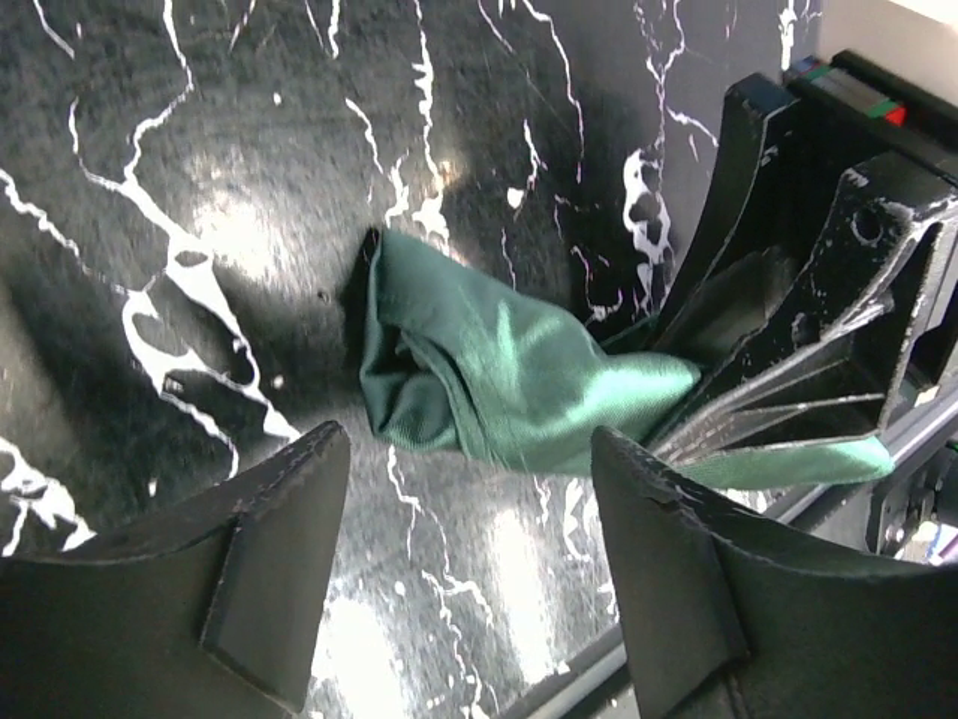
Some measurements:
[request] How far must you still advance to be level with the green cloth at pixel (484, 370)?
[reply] 1.7 cm
